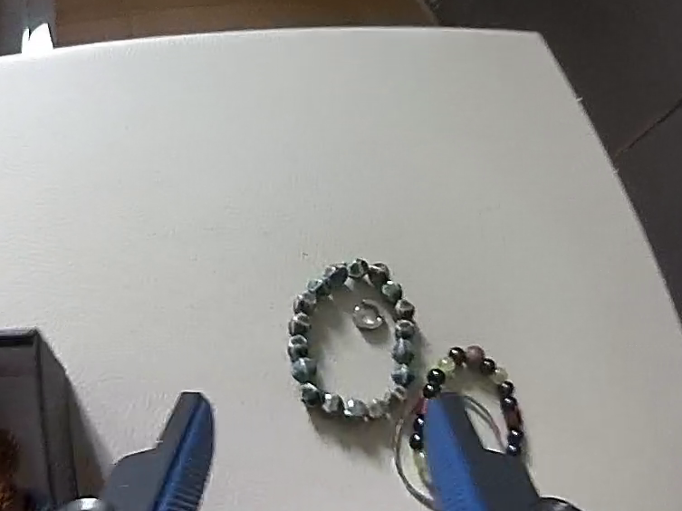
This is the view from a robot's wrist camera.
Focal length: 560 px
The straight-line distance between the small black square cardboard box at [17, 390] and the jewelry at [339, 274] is 13.6 centimeters.
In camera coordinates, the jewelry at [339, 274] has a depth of 23.5 centimeters.
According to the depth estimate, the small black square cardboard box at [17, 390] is 16.7 centimeters from the camera.
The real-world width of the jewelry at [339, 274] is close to 5.3 centimeters.
